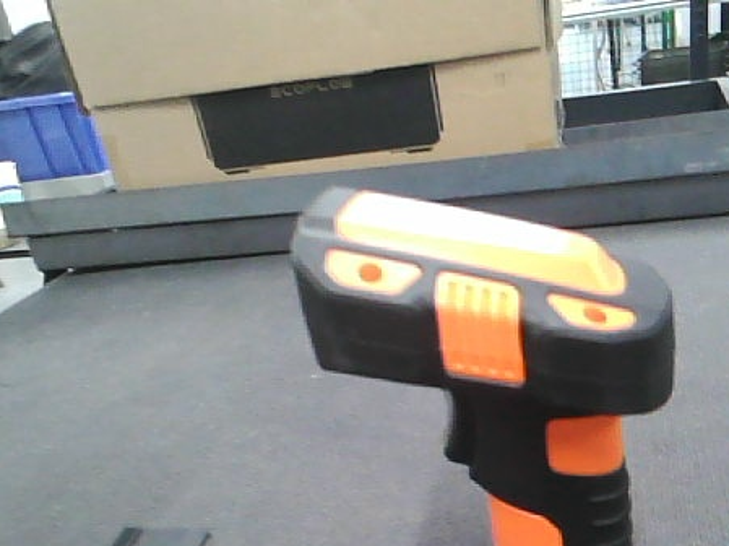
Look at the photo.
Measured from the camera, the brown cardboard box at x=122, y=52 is 79.5 centimetres away.
